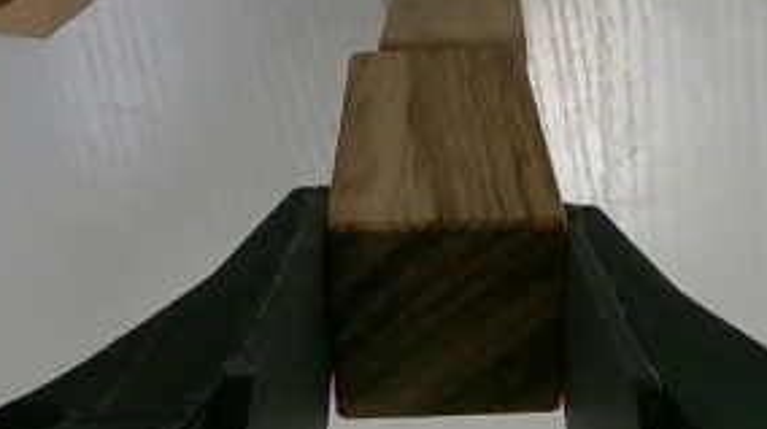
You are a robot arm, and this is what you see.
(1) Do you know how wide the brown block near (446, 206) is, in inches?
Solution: roughly 1.1 in
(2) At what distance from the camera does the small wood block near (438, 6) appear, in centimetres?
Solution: roughly 23.0 cm
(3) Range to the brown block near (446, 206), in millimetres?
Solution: roughly 131 mm
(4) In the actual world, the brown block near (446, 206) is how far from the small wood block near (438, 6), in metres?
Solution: roughly 0.104 m
